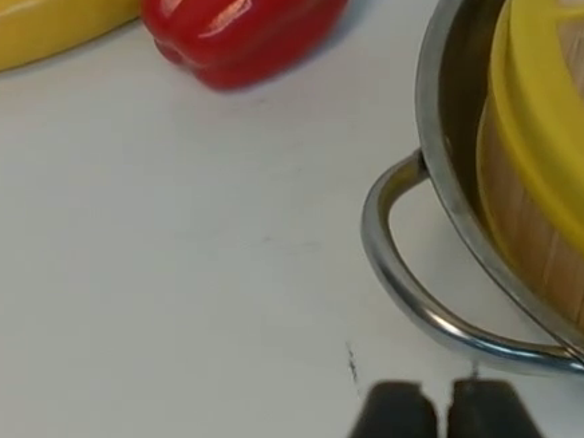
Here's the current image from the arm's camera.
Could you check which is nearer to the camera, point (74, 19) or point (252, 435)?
Point (252, 435).
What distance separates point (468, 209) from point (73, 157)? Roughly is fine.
Roughly 191 mm.
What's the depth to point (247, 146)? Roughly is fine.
Roughly 493 mm.
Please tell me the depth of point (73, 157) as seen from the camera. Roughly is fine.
Roughly 497 mm.
